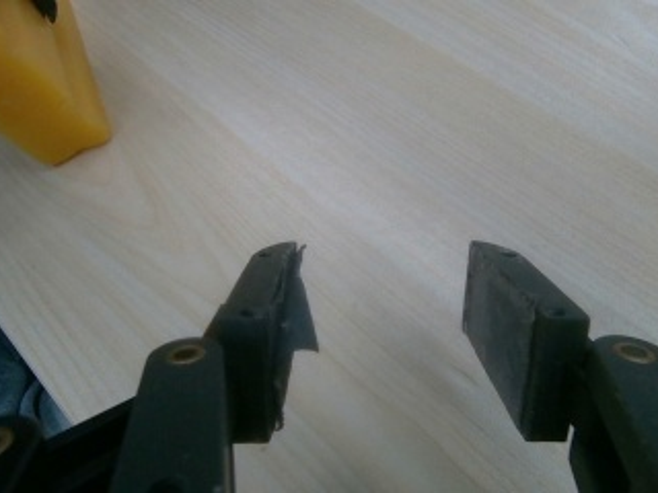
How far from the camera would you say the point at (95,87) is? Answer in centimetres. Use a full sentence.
The point at (95,87) lies at roughly 19.6 cm from the camera.
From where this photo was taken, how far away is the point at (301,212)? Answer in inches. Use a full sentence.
Along the camera's viewing axis, the point at (301,212) is 6.5 in out.
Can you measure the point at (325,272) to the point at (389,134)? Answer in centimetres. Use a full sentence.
Between the point at (325,272) and the point at (389,134), the distance is 6.0 cm.
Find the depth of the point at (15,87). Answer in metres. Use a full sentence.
In camera coordinates, the point at (15,87) has a depth of 0.152 m.
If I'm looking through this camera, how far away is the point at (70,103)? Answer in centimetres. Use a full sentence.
Measured from the camera, the point at (70,103) is 16.9 cm away.
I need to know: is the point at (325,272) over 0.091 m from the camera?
Yep.
